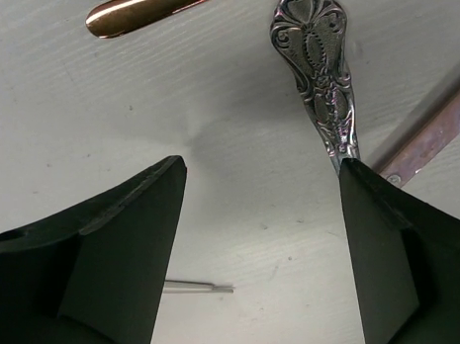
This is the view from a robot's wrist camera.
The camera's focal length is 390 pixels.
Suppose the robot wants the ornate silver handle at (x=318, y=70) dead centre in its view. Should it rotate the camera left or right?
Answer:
right
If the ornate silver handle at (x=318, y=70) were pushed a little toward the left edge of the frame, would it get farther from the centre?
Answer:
no
